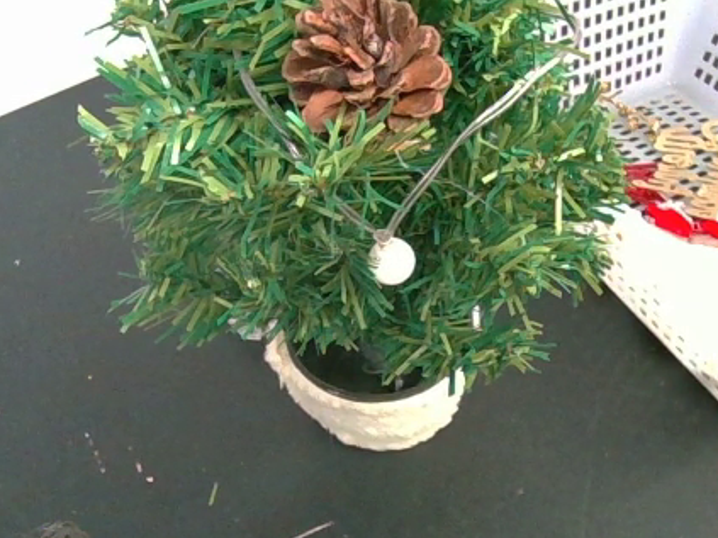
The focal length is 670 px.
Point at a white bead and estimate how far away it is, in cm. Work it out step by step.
Pixel: (394, 257)
Endpoints: (392, 238), (392, 284)
Span in pixels = 284 − 238 = 46 px
Physical span ≈ 1.5 cm
Depth = focal length × physical span / span in pixels = 670 × 1.5 / 46 = 21.8 cm
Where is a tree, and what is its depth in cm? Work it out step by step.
Pixel: (246, 207)
Endpoints: (95, 150), (615, 150)
Span in pixels = 615 − 95 = 520 px
Physical span ≈ 15.3 cm
Depth = focal length × physical span / span in pixels = 670 × 15.3 / 520 = 19.7 cm
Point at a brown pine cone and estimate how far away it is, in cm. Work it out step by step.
Pixel: (364, 53)
Endpoints: (285, 59), (440, 56)
Span in pixels = √((440 − 285)² + (59 − 56)²) = 155 px
Physical span ≈ 4.1 cm
Depth = focal length × physical span / span in pixels = 670 × 4.1 / 155 = 17.7 cm
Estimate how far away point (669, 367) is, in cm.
39.8
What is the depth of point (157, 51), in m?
0.187
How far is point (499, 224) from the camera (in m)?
0.202
